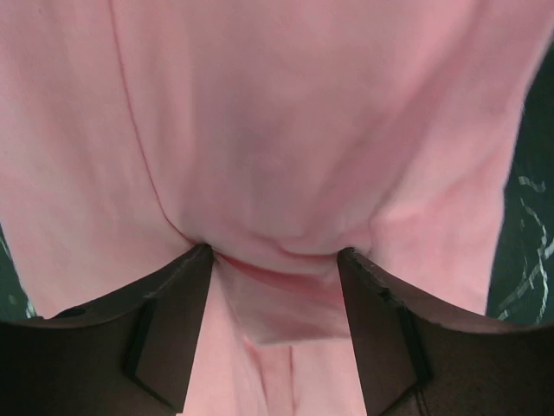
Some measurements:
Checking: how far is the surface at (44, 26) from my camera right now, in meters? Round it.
~0.12 meters
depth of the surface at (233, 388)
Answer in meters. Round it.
~0.18 meters
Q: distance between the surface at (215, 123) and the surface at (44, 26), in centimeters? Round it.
~7 centimeters
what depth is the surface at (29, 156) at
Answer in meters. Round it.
~0.14 meters
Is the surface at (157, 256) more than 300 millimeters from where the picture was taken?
no
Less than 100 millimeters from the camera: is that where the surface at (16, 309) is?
no
